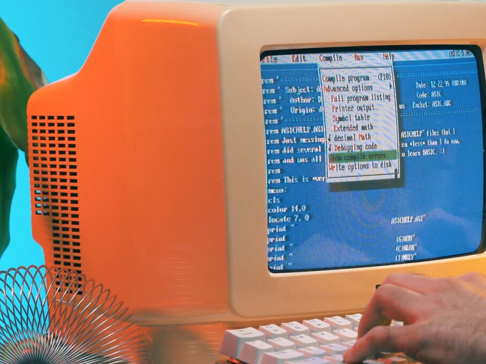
1. What's the as-the-crow-flies distance from the spot at [447, 90] to the blue screen display at pixel [375, 156]?
9.0 cm
2. the depth at the blue screen display at pixel [375, 156]?
89.5 cm
3. What's the 3D distance the spot at [438, 63] to the spot at [130, 173]?
27.4 cm
4. What is the depth value of the spot at [438, 63]?
92.4 cm
5. Depth estimate for the spot at [89, 249], please.
86.5 cm
6. Say the depth of the spot at [130, 173].
85.0 cm
7. Give me the range from the camera to the spot at [447, 90].
92.7 cm
